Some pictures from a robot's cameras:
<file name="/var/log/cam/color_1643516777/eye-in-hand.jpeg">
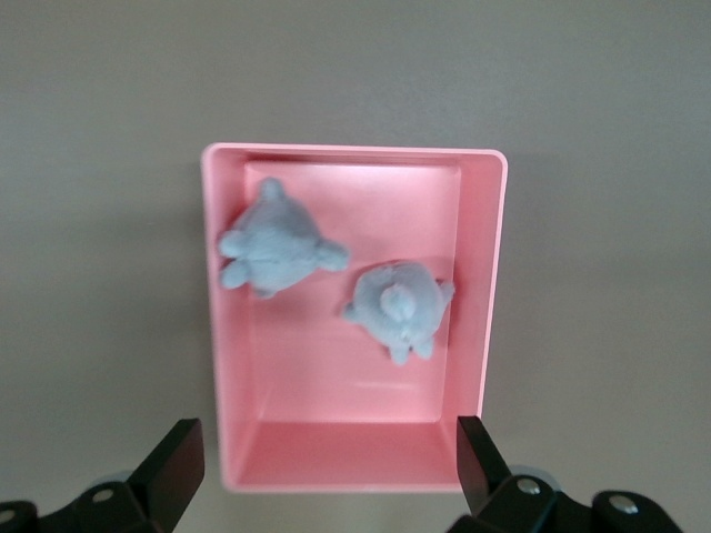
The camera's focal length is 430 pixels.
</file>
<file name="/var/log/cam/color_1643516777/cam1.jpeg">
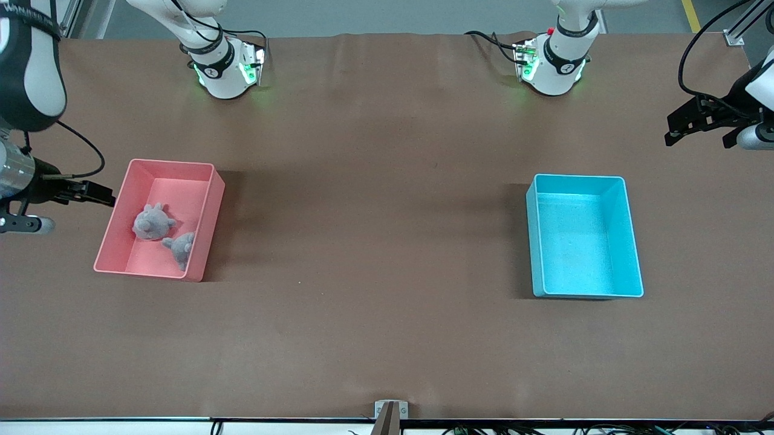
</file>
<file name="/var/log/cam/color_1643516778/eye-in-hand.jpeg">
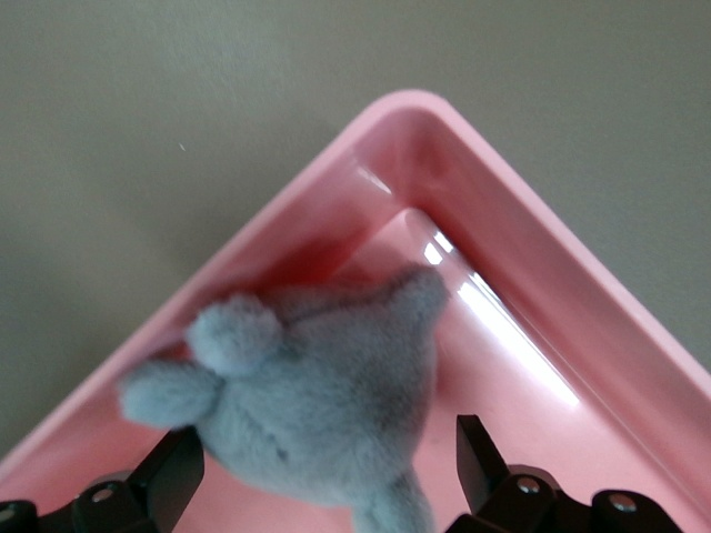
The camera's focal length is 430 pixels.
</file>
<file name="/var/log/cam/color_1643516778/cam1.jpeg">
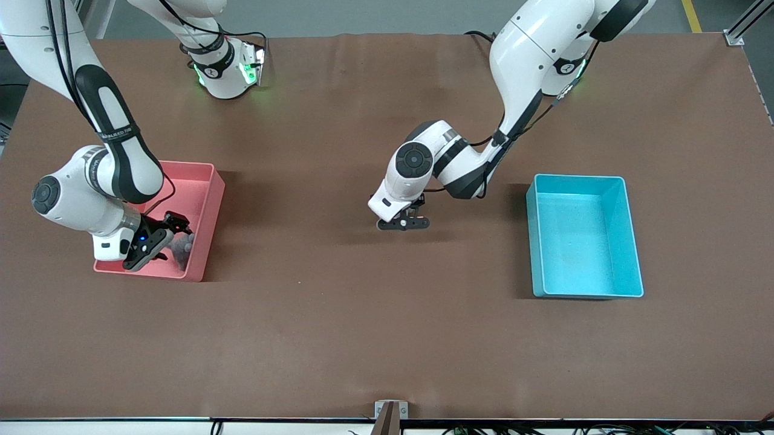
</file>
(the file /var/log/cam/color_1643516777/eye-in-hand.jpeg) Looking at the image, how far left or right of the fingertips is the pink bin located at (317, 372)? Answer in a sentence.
Measured left/right from the fingertips, the pink bin located at (317, 372) sits 1.3 inches left.
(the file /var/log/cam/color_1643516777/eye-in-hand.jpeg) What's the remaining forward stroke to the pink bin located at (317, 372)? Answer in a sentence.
Along the tool axis, the pink bin located at (317, 372) sits beyond the tool tip by 12.4 inches.
